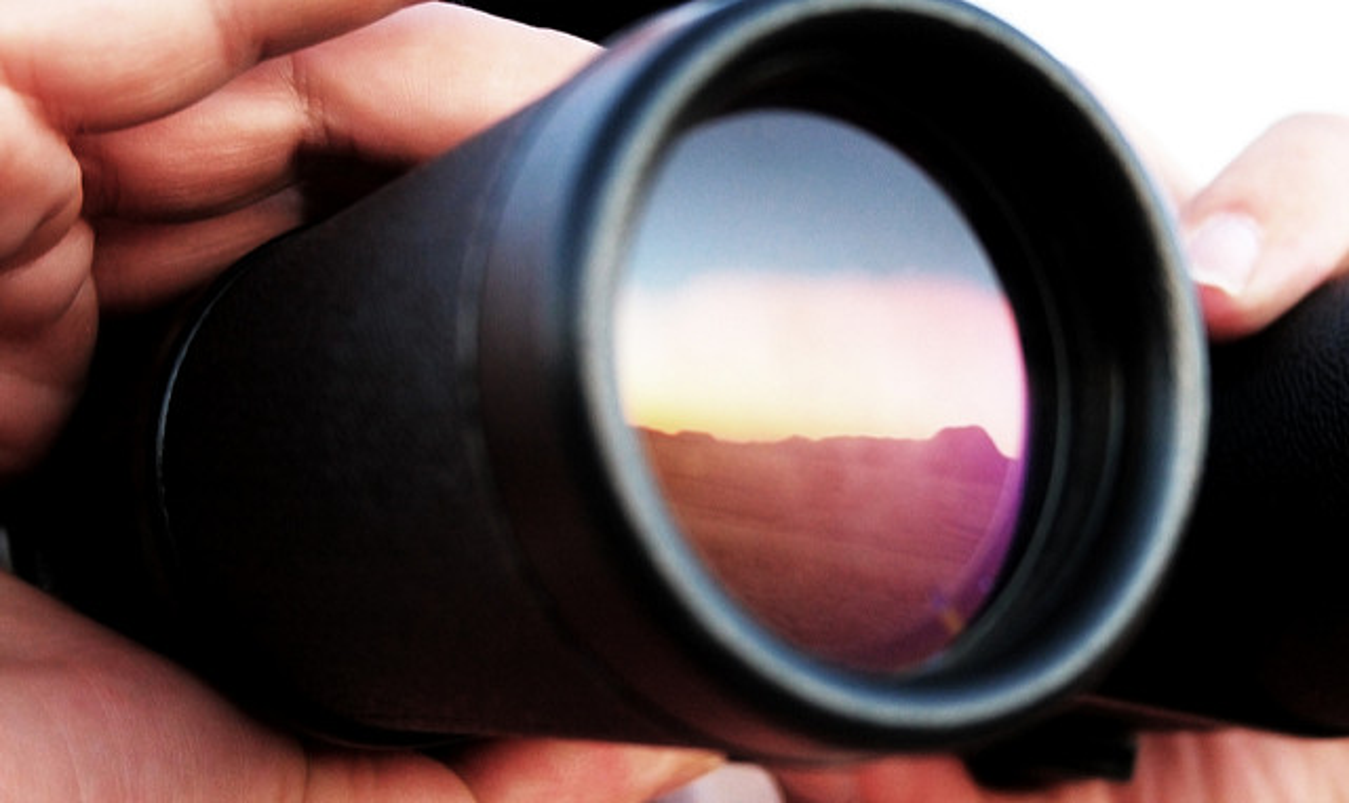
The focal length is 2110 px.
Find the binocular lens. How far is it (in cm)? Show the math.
Location: (825, 384)
Edges: (740, 114), (913, 662)
Size in pixels = sqrt((913 - 740)^2 + (662 - 114)^2) = 575 px
Real size ≈ 4.2 cm
Depth = focal length * real size / size in pixels = 2110 * 4.2 / 575 = 15.4 cm
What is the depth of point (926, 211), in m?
0.16
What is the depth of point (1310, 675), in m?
0.19
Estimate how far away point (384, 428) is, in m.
0.14
